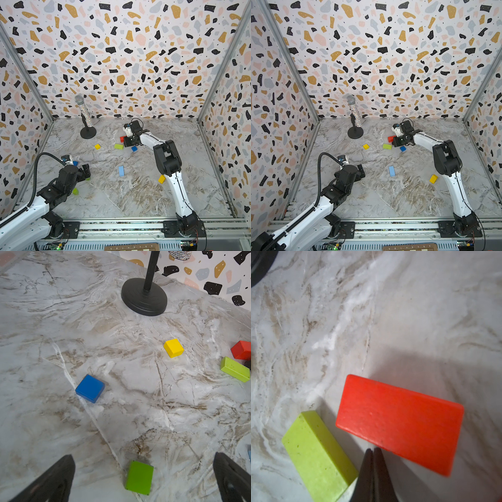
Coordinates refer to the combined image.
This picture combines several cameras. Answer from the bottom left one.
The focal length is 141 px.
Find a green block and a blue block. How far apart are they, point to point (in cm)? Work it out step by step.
Green block: at (138, 477), depth ~ 17.2 cm
Blue block: at (90, 388), depth ~ 20.6 cm
Gap in the image plane ~ 12.3 cm
Depth gap = 20.6 - 17.2 = 3.4 cm
Straight-line distance = sqrt(gap in the image plane**2 + depth gap**2) = sqrt(12.3**2 + 3.4**2) = 12.8 cm
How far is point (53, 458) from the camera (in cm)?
17.2
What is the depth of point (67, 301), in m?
0.289
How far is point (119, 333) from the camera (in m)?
0.285
